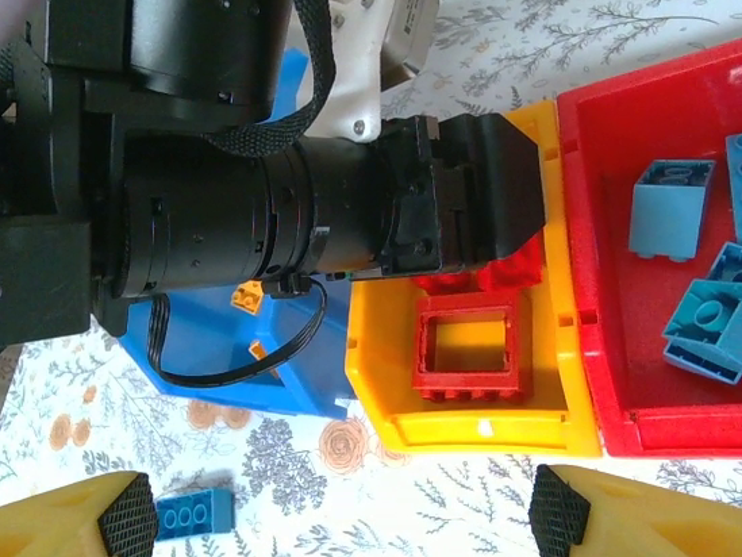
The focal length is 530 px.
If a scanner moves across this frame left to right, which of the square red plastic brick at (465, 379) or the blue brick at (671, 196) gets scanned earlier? the square red plastic brick
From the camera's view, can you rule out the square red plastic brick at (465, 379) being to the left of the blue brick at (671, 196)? no
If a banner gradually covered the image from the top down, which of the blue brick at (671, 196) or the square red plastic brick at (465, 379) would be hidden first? the blue brick
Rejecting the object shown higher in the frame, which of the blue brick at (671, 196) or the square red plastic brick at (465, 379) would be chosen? the square red plastic brick
